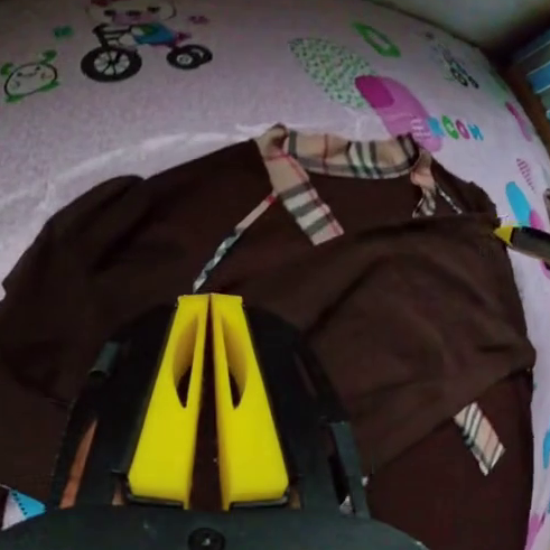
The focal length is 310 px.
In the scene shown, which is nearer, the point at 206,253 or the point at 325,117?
the point at 206,253

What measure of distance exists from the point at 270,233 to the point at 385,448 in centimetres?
19.3

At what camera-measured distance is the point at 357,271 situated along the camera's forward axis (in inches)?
10.15

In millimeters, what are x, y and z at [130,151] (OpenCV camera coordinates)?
(-105, -96, 213)

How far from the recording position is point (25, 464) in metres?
0.117

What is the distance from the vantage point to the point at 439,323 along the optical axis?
0.290 m

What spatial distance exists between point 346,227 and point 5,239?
10.43 inches

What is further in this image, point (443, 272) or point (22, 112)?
point (443, 272)

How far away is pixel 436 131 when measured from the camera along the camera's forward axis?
41.4 cm

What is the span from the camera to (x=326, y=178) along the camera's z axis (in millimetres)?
281

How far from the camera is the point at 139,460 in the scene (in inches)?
2.27

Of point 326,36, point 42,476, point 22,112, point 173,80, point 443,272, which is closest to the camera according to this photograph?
point 42,476

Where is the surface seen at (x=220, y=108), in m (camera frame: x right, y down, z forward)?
(-0.042, -0.150, 0.260)

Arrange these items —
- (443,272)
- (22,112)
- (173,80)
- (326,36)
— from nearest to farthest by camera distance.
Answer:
(22,112)
(173,80)
(443,272)
(326,36)

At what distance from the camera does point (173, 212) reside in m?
0.204

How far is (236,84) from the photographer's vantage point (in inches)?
10.94

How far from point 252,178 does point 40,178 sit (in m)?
0.160

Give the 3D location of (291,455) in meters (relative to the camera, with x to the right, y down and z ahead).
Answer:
(0.006, 0.041, 0.067)

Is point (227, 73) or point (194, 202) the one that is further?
point (227, 73)

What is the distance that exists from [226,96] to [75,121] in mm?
136

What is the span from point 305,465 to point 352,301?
7.60 inches

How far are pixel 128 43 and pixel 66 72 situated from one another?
7.3 centimetres

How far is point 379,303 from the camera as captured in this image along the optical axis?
0.263m
